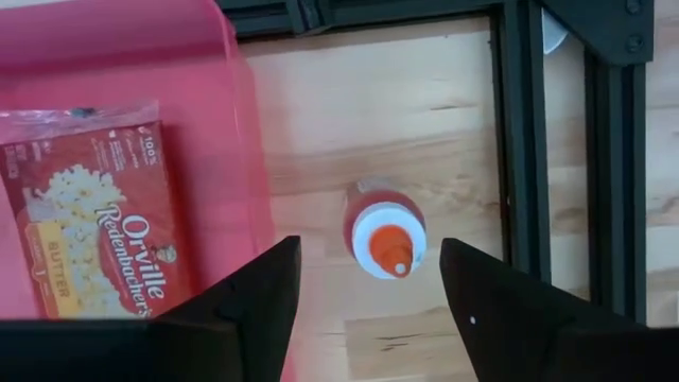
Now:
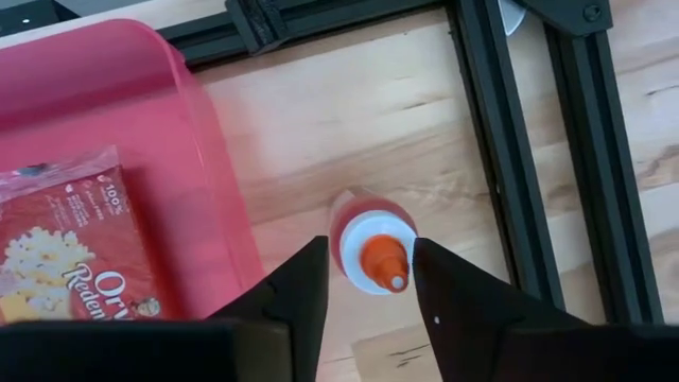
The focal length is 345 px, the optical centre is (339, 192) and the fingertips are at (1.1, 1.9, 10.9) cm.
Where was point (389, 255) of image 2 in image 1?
[396, 244]
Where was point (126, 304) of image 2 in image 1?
[147, 247]
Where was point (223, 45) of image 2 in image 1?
[271, 22]
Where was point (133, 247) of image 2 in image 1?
[160, 197]
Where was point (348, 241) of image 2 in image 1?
[360, 226]
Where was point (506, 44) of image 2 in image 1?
[542, 60]
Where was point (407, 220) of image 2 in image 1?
[419, 215]
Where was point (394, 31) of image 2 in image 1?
[435, 33]
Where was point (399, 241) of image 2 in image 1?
[407, 233]
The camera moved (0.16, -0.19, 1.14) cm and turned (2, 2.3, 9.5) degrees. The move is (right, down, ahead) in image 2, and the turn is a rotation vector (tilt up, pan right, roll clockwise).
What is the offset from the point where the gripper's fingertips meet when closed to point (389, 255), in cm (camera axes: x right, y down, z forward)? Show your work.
Match in image 1: (396, 244)
Lens distortion: small
Corrected for the turn = (396, 244) rotated by (-2, -2.3, -9.5) degrees = (391, 247)
Disparity in y = 247 - 255 = -8 px, too small to triangulate
Depth ≈ 10.5 cm
Right of the camera = (x - centre x) * depth / focal length = (389 - 339) * 10.5 / 345 = 1.5 cm
Down from the camera = (y - centre y) * depth / focal length = (255 - 192) * 10.5 / 345 = 1.9 cm
Offset = (right, down, depth) - fingertips = (1.5, 1.9, 10.5) - (1.1, 1.9, 10.9) = (0.4, 0.0, -0.4) cm
If I closed now, would that point be between the fingertips? yes
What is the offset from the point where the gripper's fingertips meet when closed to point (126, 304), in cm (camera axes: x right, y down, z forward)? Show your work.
Match in image 1: (147, 247)
Lens distortion: small
Corrected for the turn = (147, 247) rotated by (-2, -2.3, -9.5) degrees = (140, 294)
Disparity in x = 140 - 126 = 14 px
Pixels from centre = 140 - 339 = -199 px
Depth = (focal length * move right - pixels from centre * move ahead) / disparity = (345 * 0.16 - (-199) * 1.14) / 14 = (55.2 - (-226.86)) / 14 = 282.06 / 14 = 20.1 cm
Right of the camera ≈ -12.6 cm
Down from the camera ≈ 6.6 cm
Offset = (right, down, depth) - fingertips = (-12.6, 6.6, 20.1) - (1.1, 1.9, 10.9) = (-13.7, 4.7, 9.2) cm
If I closed now, would that point be between the fingertips? no
